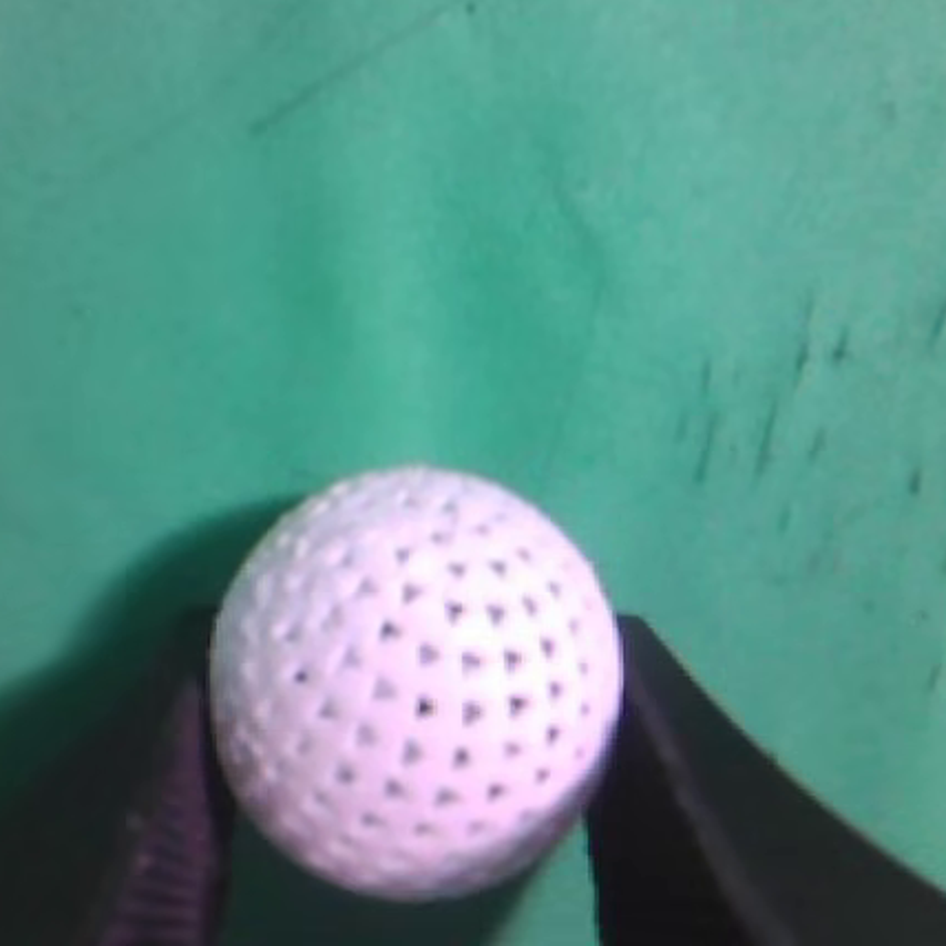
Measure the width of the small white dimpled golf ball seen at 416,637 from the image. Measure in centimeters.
roughly 3.8 cm

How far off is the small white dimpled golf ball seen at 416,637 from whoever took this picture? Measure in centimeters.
roughly 9.3 cm

